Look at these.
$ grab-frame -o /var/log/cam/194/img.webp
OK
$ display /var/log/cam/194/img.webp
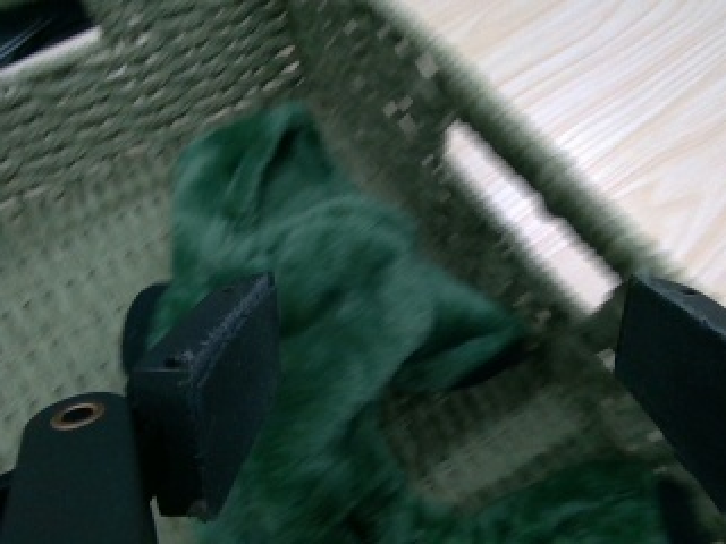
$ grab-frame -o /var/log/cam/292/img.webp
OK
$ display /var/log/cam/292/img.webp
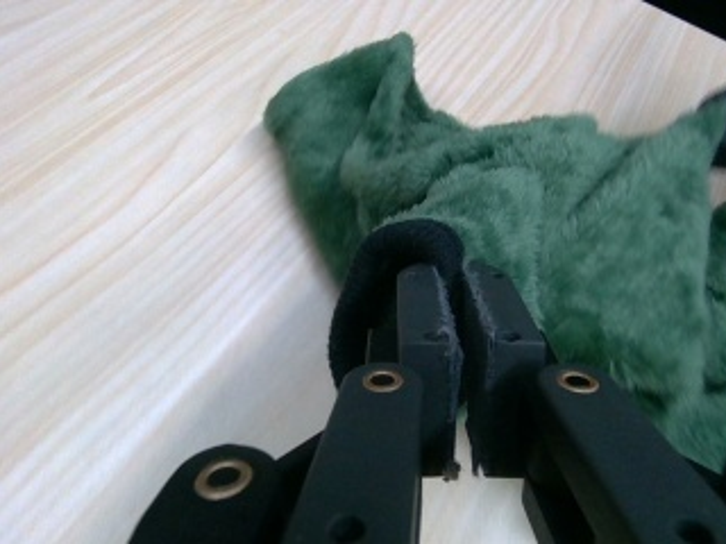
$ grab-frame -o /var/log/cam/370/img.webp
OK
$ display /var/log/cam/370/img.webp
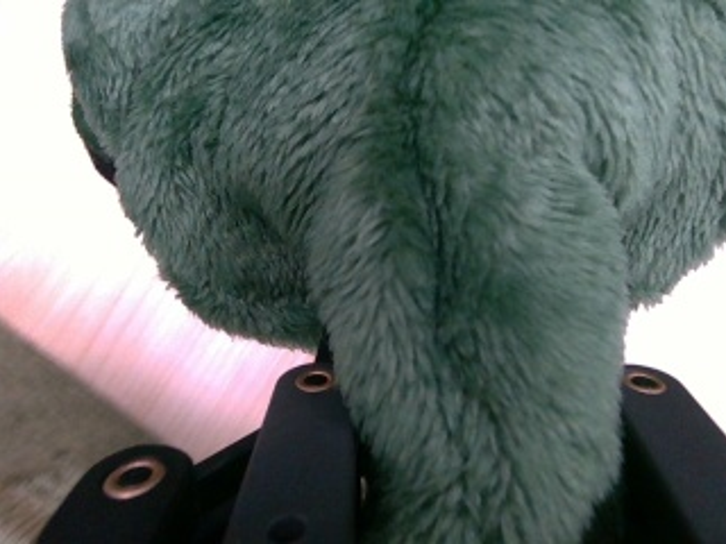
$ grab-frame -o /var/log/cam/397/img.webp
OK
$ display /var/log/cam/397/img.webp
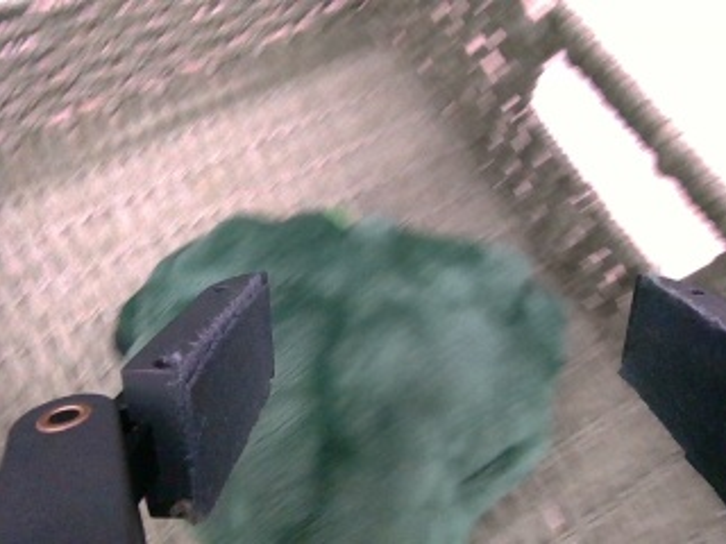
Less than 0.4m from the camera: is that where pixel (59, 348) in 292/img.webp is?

yes

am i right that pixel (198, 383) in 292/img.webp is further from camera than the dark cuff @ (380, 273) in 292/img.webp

yes

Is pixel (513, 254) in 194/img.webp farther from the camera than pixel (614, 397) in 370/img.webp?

yes

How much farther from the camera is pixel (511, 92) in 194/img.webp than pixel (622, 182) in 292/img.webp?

0.151m

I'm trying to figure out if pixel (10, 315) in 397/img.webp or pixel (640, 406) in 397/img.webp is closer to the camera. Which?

pixel (640, 406) in 397/img.webp

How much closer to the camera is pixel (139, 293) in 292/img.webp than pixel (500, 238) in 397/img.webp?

0.037m

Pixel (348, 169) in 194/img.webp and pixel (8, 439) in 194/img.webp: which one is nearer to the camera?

pixel (8, 439) in 194/img.webp

